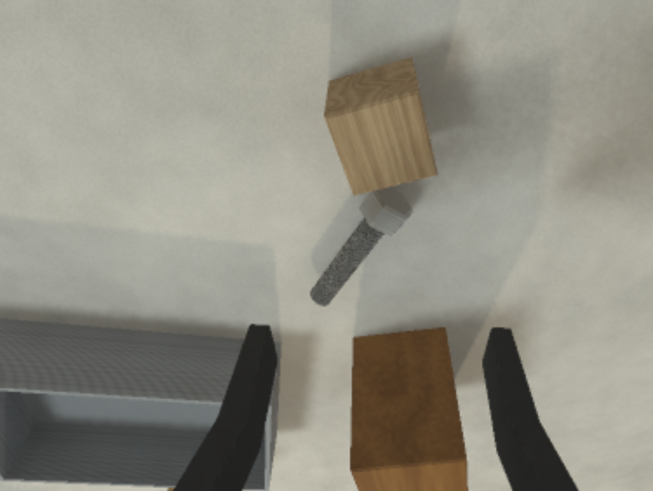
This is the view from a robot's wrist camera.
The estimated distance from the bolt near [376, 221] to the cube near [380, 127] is 4 cm.
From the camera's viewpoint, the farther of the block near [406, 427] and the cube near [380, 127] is the block.
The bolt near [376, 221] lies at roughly 17 cm from the camera.
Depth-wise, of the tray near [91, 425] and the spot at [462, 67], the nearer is the spot at [462, 67].
